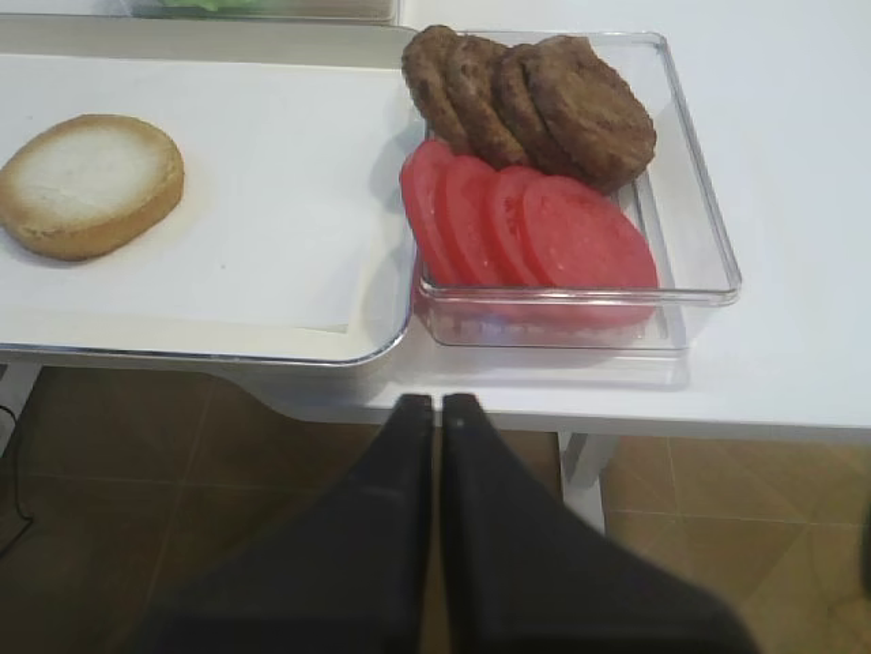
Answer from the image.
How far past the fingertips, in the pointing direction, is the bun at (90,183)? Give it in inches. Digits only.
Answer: 9.6
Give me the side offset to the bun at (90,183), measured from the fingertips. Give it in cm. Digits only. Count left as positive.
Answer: 17.9
